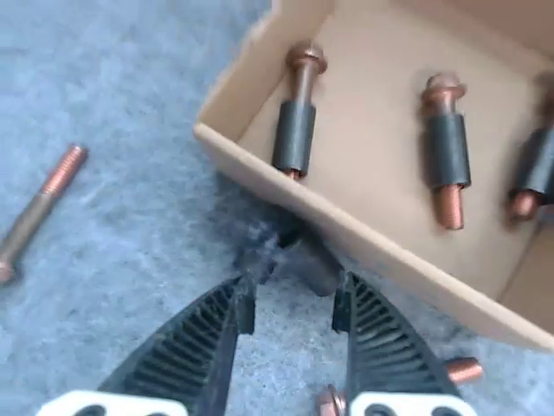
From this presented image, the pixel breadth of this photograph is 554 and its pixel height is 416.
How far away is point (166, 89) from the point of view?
0.683 feet

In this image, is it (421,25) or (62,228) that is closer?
(62,228)

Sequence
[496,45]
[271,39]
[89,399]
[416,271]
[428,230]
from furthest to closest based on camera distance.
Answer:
[496,45] > [428,230] > [271,39] > [416,271] > [89,399]

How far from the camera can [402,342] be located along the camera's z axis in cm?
9.5

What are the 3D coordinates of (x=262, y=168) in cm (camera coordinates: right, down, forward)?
(-0.9, -1.5, 14.5)

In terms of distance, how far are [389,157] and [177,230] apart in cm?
11.3

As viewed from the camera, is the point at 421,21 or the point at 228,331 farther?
the point at 421,21

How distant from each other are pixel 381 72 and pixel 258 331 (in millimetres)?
148

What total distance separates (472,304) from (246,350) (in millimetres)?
100

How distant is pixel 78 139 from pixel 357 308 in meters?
0.170

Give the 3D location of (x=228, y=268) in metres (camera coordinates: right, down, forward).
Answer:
(-0.028, 0.029, 0.189)

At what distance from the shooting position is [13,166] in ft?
0.652

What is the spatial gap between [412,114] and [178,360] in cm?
17.0

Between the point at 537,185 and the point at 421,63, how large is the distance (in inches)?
3.34

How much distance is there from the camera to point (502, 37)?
213mm

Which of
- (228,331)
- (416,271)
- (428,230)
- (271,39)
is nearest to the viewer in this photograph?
(228,331)

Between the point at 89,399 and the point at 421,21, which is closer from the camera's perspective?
the point at 89,399

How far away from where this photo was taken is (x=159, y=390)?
0.252 ft

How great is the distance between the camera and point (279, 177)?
144 millimetres

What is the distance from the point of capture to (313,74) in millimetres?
195

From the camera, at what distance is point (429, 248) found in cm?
19.0

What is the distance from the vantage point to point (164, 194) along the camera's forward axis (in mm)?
196

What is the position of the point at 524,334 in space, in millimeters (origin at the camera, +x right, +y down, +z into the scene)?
(82, 44, 135)
